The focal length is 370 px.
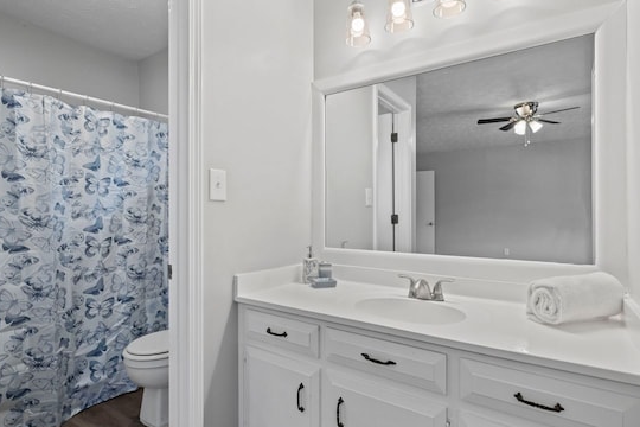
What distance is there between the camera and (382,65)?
1802 millimetres

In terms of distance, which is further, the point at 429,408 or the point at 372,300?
the point at 372,300

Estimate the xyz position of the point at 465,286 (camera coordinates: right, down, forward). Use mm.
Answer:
(618, 310, 1542)

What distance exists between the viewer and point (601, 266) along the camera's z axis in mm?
1284

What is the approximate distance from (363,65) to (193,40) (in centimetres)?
84

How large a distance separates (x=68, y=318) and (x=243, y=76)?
177 centimetres

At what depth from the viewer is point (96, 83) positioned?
117 inches

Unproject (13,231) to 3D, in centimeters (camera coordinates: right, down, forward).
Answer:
(-162, 10, 197)

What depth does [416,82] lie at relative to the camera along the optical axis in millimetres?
1736

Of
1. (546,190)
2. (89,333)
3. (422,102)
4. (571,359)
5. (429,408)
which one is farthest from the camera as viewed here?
(89,333)

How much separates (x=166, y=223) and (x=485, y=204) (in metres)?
2.14

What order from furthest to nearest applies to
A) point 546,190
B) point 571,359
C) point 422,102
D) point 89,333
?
point 89,333
point 422,102
point 546,190
point 571,359

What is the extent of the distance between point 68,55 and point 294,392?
9.65 feet

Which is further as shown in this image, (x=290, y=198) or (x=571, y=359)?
(x=290, y=198)

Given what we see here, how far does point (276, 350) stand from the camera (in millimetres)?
1455

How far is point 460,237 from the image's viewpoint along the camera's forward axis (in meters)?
1.60

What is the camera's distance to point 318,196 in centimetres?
202

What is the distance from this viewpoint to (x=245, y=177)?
1653mm

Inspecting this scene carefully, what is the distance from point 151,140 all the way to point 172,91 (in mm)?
1282

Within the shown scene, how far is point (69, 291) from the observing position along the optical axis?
220 cm

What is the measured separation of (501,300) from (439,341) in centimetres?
54

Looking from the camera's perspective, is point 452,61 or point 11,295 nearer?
point 452,61

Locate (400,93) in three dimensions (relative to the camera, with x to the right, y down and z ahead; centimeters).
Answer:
(39, -59, 179)
